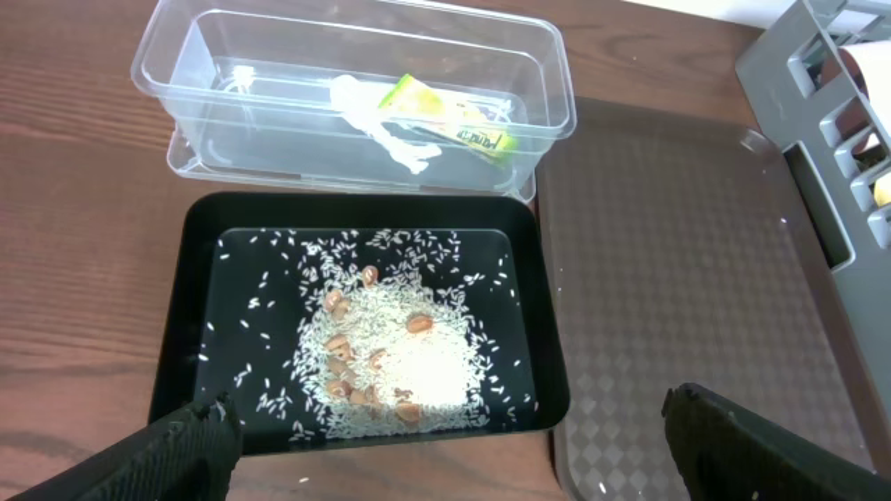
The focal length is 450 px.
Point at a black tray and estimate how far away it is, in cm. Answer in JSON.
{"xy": [493, 221], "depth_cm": 40.4}
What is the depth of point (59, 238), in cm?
34.4
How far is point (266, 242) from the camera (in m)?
0.368
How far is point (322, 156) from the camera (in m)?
0.373
